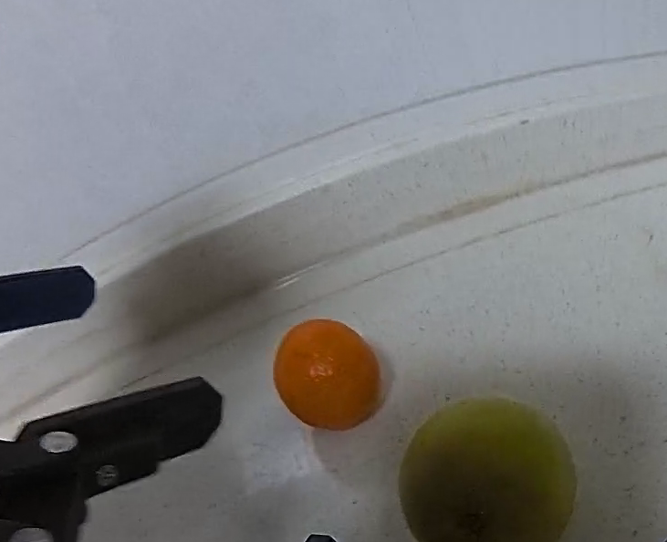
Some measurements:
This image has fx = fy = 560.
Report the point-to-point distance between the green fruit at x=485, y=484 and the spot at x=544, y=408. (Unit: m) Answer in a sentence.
The distance is about 0.070 metres.

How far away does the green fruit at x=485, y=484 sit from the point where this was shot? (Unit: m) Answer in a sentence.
Its depth is about 0.123 metres.

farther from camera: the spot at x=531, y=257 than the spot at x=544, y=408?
yes

